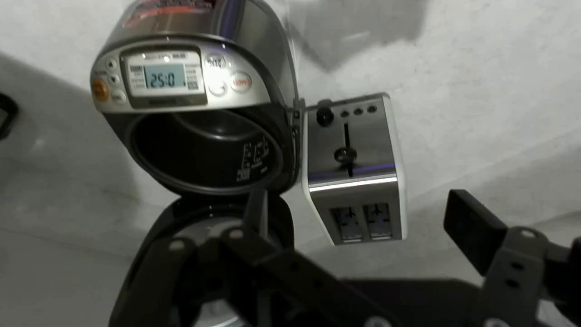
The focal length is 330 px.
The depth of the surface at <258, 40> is 0.373 m.
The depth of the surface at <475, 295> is 0.082 m.
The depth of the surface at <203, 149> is 0.573 m.
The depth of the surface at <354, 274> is 0.954 m.
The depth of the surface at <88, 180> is 0.824 m.
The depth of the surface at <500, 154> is 0.697 m.
